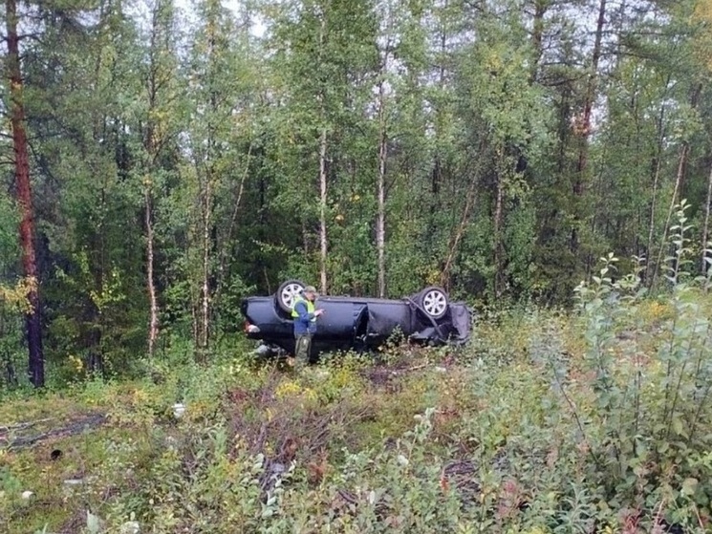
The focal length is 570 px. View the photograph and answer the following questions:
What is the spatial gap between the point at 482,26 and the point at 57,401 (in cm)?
1313

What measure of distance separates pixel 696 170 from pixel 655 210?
3751mm

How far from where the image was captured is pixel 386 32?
1326cm

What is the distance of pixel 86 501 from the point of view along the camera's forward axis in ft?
13.7

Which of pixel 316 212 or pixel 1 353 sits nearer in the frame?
pixel 316 212

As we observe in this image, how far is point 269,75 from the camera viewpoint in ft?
48.8

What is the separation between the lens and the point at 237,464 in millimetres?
3407

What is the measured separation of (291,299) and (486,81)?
837 centimetres

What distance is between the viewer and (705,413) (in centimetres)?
295

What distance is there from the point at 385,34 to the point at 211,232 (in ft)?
27.0

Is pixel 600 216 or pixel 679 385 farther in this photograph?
pixel 600 216

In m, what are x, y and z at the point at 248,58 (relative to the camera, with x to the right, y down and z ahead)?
(-2.86, -5.57, 15.21)

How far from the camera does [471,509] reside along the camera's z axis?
116 inches

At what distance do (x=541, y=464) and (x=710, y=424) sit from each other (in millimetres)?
893

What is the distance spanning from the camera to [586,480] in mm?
3093

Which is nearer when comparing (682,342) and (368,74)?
(682,342)

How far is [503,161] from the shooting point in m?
15.7

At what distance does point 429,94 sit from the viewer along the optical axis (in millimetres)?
13514

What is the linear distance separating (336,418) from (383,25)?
10.6 m

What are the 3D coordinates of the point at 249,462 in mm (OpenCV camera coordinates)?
(-696, 1286, 3735)

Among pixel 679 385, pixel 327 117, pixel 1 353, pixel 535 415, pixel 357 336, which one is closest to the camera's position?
pixel 679 385

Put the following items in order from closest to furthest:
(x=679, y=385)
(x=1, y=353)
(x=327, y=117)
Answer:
(x=679, y=385)
(x=327, y=117)
(x=1, y=353)

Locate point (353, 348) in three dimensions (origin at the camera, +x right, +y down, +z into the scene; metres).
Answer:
(-0.05, 1.39, 9.75)
